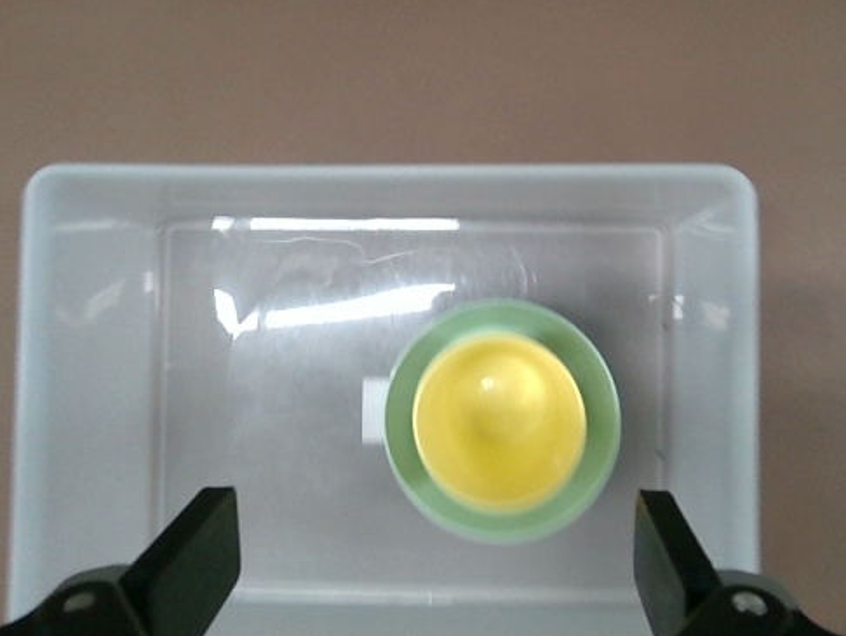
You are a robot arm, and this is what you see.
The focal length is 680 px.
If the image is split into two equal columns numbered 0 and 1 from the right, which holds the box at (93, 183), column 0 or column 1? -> column 1
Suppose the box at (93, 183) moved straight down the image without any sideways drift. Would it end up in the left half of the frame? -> yes
